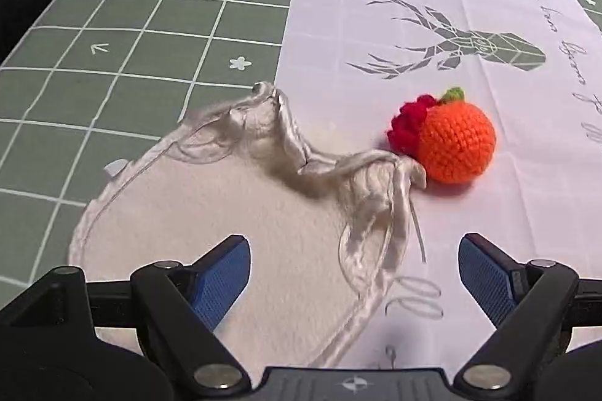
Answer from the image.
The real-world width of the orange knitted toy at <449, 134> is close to 52 mm.
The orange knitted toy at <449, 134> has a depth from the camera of 219 mm.
